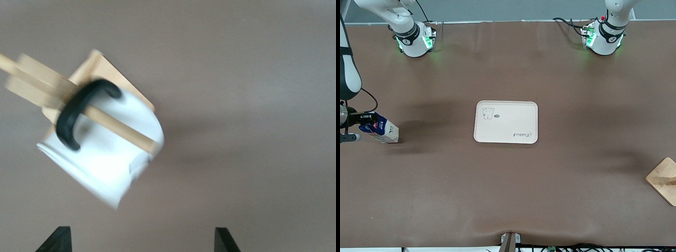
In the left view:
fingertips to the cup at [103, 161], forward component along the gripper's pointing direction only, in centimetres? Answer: Roughly 5.2 centimetres.
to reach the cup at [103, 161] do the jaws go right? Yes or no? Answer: no
